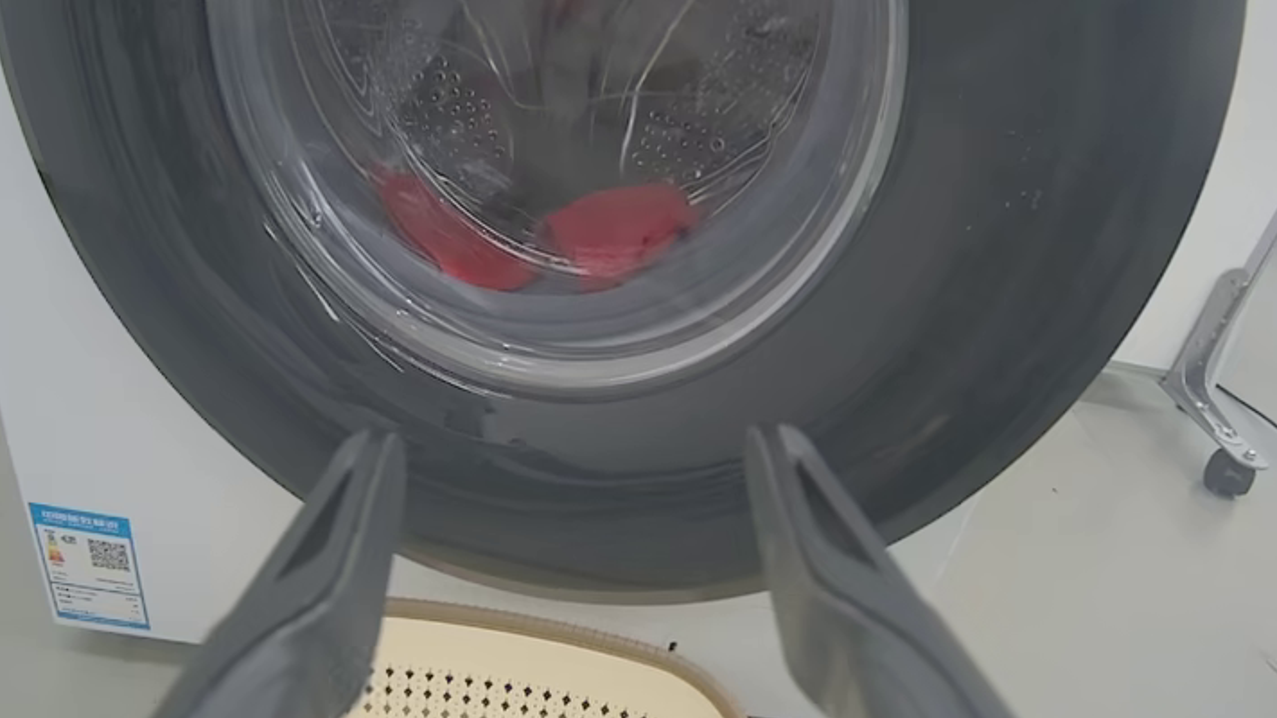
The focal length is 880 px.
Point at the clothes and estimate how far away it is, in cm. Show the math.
Location: (618, 225)
Opposite edges: (567, 259), (674, 188)
Size in the image = sqrt((674 - 567)^2 + (259 - 188)^2) = 128 px
Real size ≈ 6.7 cm
Depth = focal length * real size / size in the image = 880 * 6.7 / 128 = 46.1 cm
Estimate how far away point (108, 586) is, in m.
0.542
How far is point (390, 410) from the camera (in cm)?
41.9
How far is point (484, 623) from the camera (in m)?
0.484
